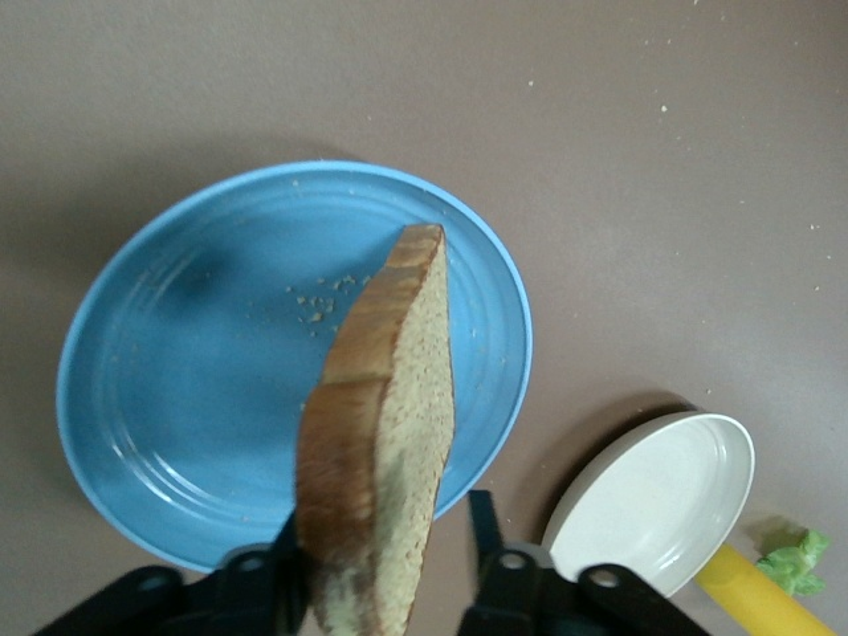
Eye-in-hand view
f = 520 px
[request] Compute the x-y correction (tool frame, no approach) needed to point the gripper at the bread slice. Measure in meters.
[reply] left: 0.00 / up: 0.04
